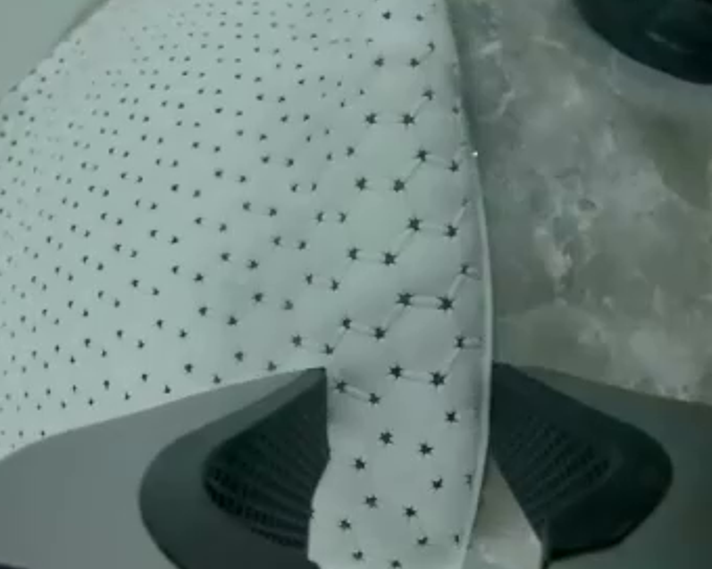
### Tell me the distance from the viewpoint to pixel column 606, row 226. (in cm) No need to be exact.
Maybe 11 cm.

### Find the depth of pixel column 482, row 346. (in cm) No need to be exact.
Close to 10 cm.

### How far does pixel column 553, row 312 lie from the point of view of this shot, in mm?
It's roughly 113 mm from the lens.

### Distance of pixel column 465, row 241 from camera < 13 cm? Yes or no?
yes

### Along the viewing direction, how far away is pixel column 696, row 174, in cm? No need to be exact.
Somewhere near 11 cm.

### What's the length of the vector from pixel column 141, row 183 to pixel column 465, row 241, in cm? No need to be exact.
About 14 cm apart.

